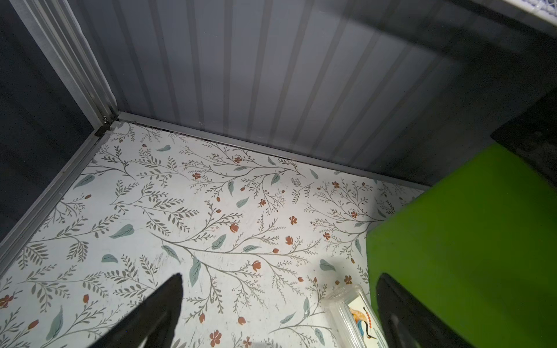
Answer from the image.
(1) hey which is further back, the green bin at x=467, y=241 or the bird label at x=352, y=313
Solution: The bird label, I'd say.
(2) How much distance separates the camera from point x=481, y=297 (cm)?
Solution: It's roughly 19.5 centimeters from the lens.
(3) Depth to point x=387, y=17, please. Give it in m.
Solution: Point x=387, y=17 sits about 0.282 meters away.
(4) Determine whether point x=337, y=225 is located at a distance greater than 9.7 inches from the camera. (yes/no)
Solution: yes
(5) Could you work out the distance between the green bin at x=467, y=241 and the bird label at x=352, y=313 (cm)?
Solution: Close to 16.8 centimeters.
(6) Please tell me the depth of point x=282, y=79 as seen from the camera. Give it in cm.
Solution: Roughly 36.8 centimeters.
